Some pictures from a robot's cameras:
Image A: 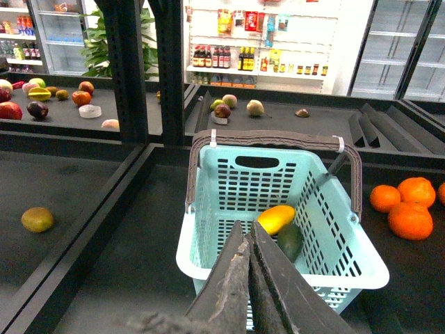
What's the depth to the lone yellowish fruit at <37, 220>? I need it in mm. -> Depth: 641 mm.
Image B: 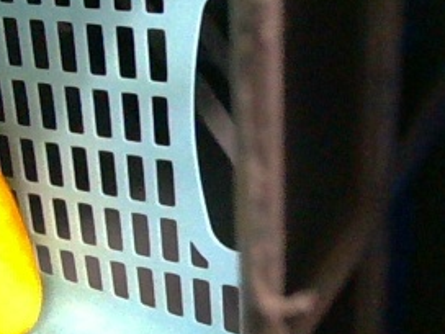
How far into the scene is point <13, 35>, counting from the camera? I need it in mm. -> Maybe 299 mm.
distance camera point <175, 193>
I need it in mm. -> 282 mm or so.
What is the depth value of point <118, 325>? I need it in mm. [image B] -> Roughly 317 mm from the viewpoint.
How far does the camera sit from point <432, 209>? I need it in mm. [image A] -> 821 mm or so.
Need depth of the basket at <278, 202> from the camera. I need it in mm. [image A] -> 714 mm, roughly.
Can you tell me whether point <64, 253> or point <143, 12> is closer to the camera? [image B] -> Point <143, 12> sits closer.
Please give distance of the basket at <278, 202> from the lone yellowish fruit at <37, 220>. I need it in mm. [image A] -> The distance is about 581 mm.
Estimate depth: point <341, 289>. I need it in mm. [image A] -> The camera is 383 mm from point <341, 289>.
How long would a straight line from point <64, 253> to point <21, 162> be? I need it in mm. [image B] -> roughly 47 mm
